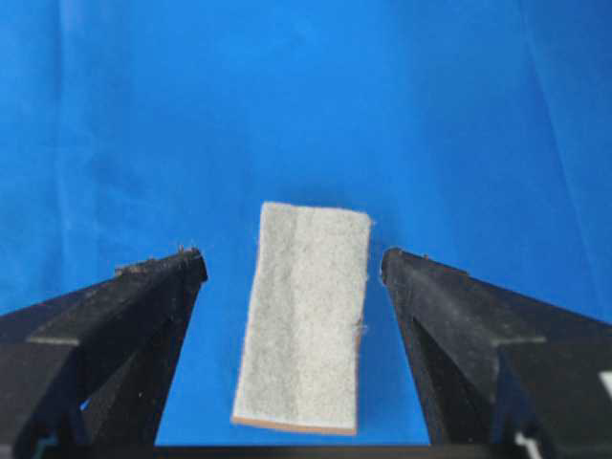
- The sponge — real length? I need it in cm. Leave out the unit.
= 11.1
- Hey, how wide's the sponge? I need it in cm. Leave out the unit.
= 5.3
- Please report the distance between the lens and the sponge. I need it in cm. Leave out the unit.
= 29.8
